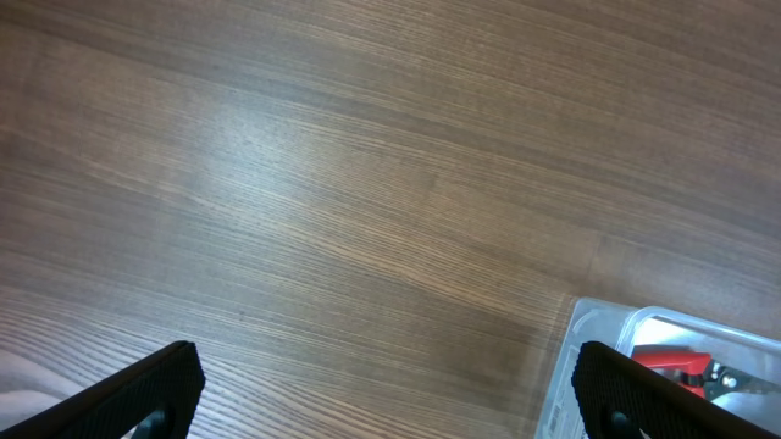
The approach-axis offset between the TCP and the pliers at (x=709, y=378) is 188 mm.
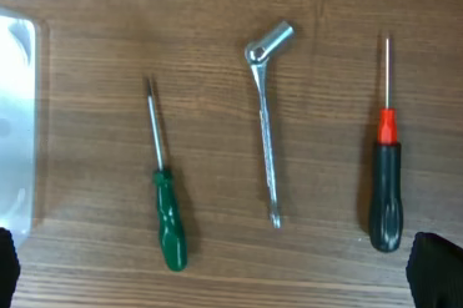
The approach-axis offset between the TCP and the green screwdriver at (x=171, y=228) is 147 mm.
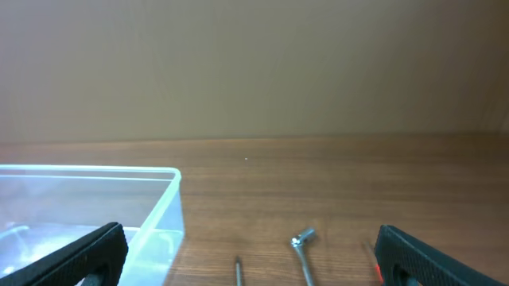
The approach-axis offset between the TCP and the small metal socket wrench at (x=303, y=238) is 173 mm.
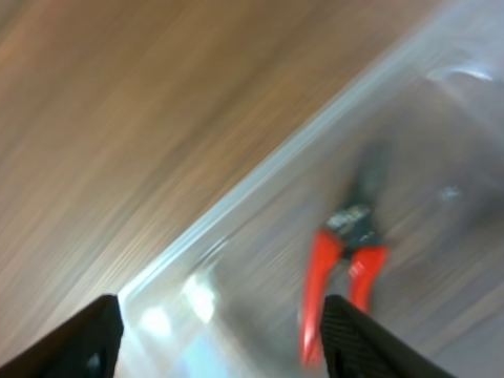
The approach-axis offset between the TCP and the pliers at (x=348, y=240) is 138 mm.
